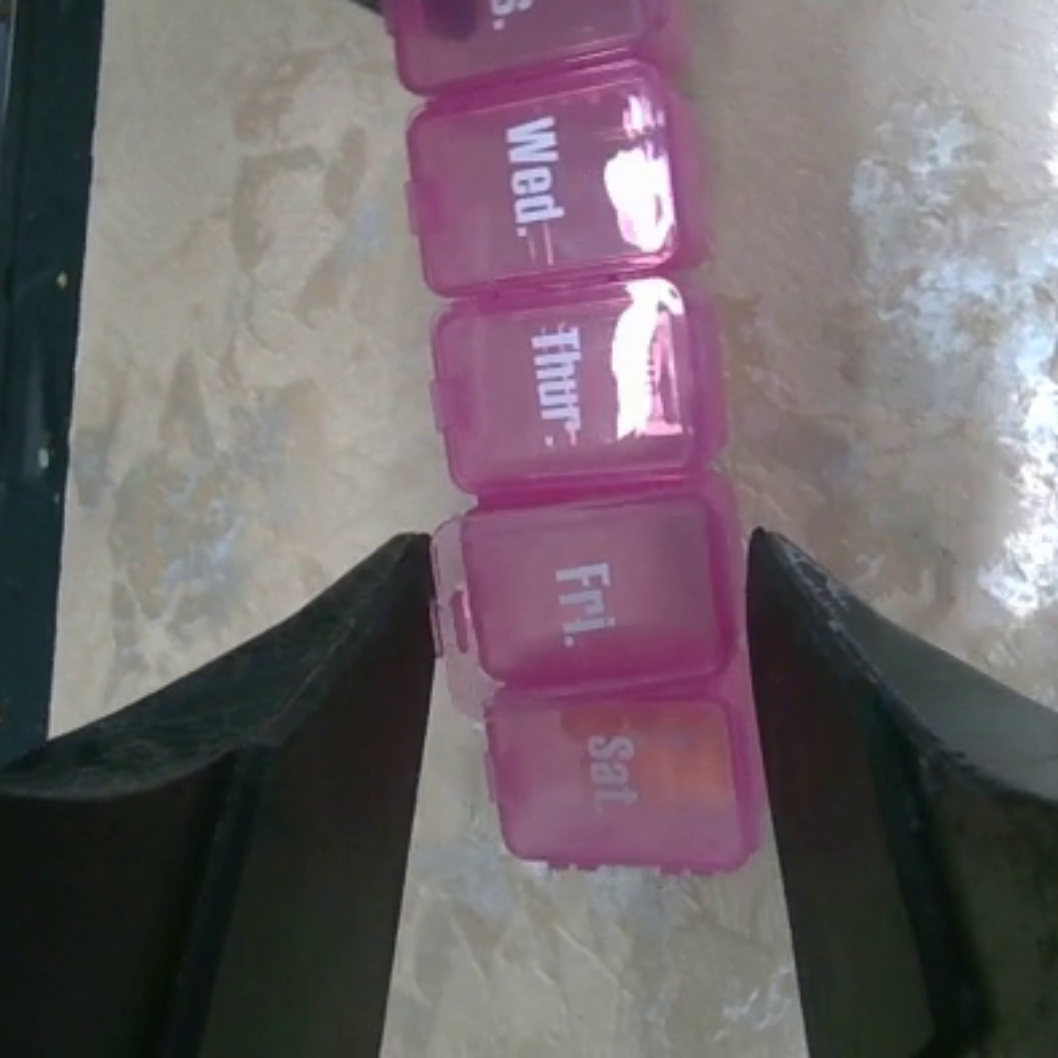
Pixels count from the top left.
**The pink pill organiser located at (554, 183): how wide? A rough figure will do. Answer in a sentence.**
To grasp the pink pill organiser located at (554, 183), the gripper must open about 3 cm.

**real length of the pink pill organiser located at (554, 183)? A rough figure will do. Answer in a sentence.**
Judging from the image, the pink pill organiser located at (554, 183) is about 4 cm long.

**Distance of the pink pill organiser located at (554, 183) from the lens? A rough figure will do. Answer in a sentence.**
The depth of the pink pill organiser located at (554, 183) is 14 cm.

